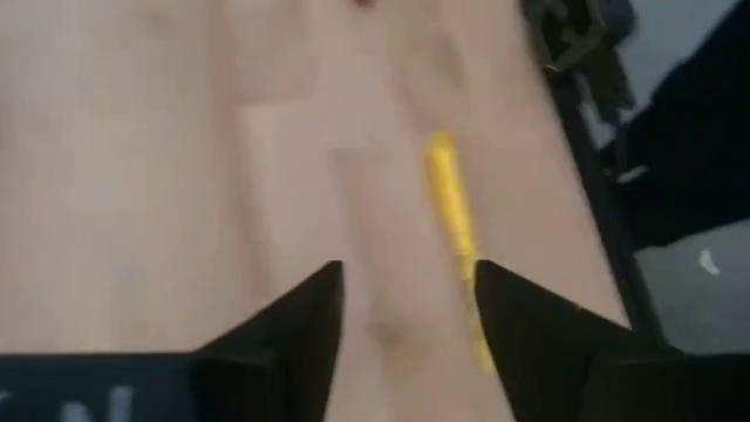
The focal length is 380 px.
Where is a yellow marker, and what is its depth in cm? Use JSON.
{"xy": [449, 192], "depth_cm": 21.9}
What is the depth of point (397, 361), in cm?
20.1
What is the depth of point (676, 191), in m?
0.251
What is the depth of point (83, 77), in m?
0.208
